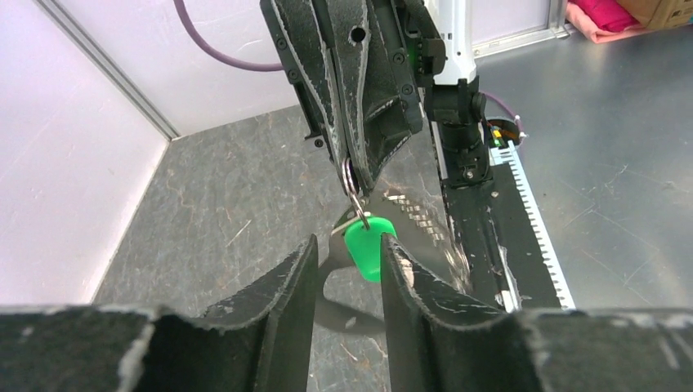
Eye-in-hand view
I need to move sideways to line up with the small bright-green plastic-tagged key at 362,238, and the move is 0.6 cm to the right.
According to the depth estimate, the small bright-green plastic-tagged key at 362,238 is 14.6 cm from the camera.
